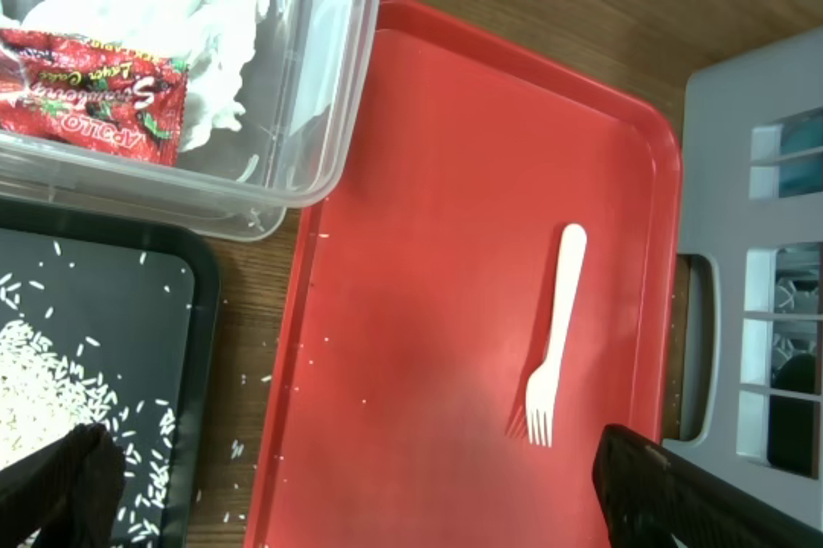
vertical offset, wrist-cam image, gripper line to the red wrapper
In centimeters, please. No need to be exact. Leave out the unit. Count down as positive.
Answer:
-5
How far must the arm move sideways so the gripper is aligned with the red wrapper, in centimeters? No need to be exact. Leave out the unit. Positive means right.
Answer:
-12
Lateral offset, tool tip to the red tray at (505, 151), in centimeters? No need to be exact. Leave out the unit. Use signs: + is right.
Answer:
+10
How far away along the pointing direction is the red tray from the gripper fingertips, in centimeters? No need to be exact. Leave out the unit.
Answer:
28
